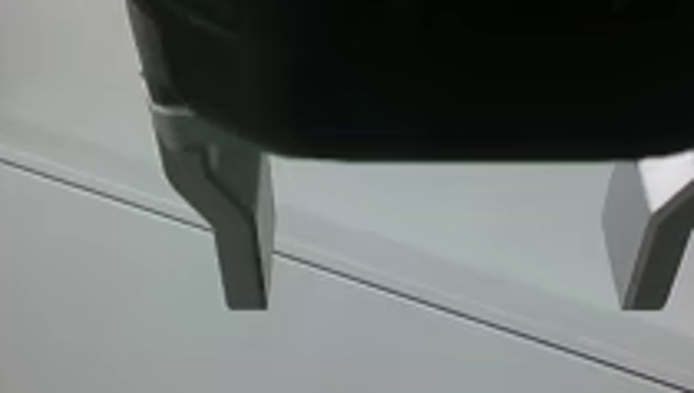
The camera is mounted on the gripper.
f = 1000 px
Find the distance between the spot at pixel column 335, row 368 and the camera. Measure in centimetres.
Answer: around 126.5 centimetres
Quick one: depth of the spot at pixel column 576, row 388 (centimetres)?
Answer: around 116.4 centimetres
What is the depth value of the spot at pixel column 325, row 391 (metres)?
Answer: around 1.271 metres
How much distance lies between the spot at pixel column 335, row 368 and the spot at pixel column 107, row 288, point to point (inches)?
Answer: around 13.4 inches
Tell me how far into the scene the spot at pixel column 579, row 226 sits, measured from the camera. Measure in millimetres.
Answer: around 1411 millimetres
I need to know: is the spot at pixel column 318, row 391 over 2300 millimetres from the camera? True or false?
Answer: false
